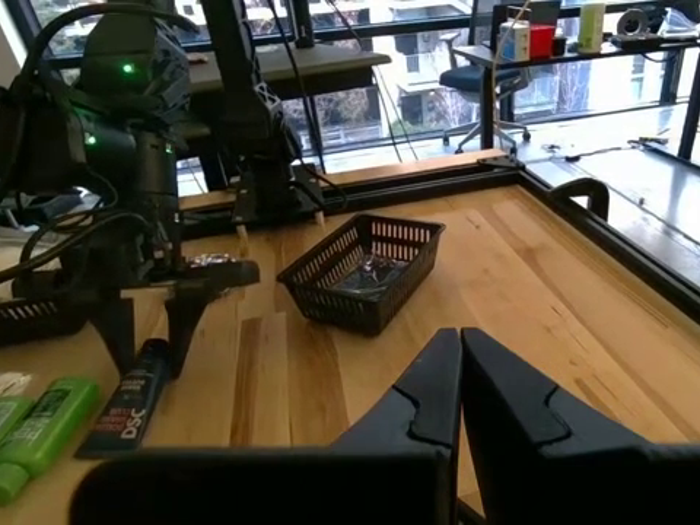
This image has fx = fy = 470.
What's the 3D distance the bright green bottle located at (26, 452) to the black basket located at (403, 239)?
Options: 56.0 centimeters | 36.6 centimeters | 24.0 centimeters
36.6 centimeters
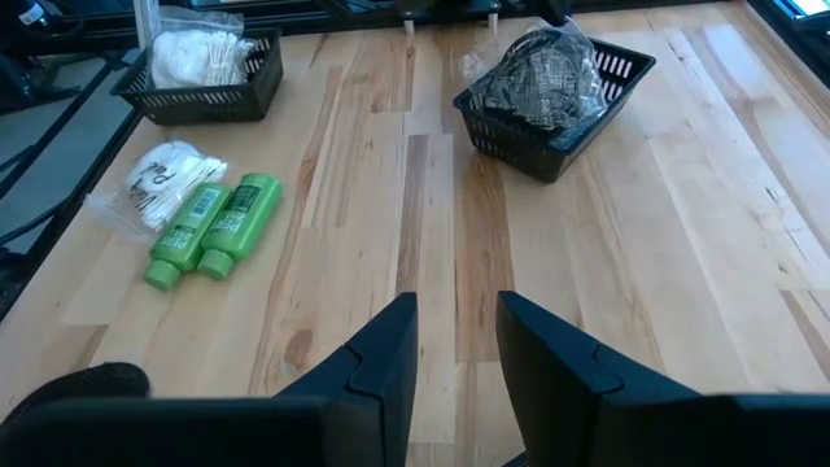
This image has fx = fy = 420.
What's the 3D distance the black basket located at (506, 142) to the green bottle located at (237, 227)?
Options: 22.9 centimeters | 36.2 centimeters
22.9 centimeters
